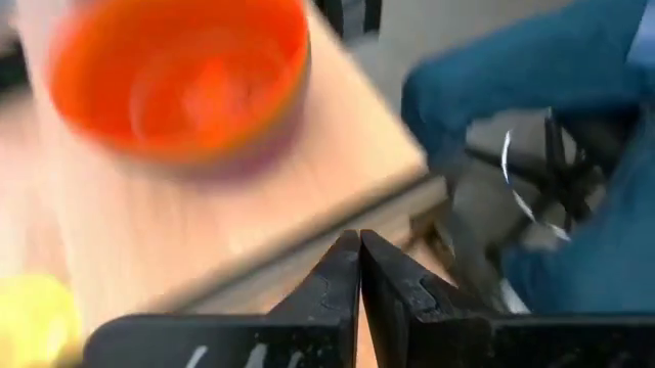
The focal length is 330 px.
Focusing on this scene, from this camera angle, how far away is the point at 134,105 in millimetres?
172

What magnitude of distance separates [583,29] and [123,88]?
0.60 m

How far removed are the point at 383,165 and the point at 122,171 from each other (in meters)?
0.15

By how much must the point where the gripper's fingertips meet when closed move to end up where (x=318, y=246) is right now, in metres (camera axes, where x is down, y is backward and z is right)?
(0.010, -0.055, -0.016)

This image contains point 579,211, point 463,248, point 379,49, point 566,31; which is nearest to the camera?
point 463,248

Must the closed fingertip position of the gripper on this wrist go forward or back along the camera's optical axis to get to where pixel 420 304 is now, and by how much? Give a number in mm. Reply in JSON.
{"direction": "back", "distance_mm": 50}

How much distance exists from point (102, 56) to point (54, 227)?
0.27 metres

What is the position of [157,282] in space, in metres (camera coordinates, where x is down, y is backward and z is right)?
(0.047, -0.163, -0.085)

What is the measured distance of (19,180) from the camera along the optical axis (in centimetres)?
36.3

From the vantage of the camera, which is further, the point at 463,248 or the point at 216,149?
the point at 463,248

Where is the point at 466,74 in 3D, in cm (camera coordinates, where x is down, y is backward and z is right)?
(-18.4, -53.2, 22.0)

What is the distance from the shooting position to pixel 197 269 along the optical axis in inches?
6.45

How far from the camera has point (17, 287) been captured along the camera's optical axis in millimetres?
316

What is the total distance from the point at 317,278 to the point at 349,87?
15.2 centimetres

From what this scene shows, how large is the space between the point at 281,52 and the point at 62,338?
12.59 inches

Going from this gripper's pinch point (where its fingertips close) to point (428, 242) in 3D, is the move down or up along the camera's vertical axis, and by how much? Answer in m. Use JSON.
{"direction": "down", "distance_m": 0.031}

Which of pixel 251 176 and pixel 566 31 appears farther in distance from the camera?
pixel 566 31

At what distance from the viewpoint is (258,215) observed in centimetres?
17.2

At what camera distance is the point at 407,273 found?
72 millimetres

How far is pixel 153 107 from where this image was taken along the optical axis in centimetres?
17.8

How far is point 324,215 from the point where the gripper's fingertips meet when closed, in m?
0.06

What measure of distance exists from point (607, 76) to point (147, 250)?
654mm

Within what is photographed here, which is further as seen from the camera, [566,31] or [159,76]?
[566,31]

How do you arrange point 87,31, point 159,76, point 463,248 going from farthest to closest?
point 463,248 → point 159,76 → point 87,31

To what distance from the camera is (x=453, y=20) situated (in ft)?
4.50

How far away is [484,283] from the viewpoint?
10.74 inches

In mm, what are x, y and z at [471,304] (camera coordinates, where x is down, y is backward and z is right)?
(20, -58, 25)
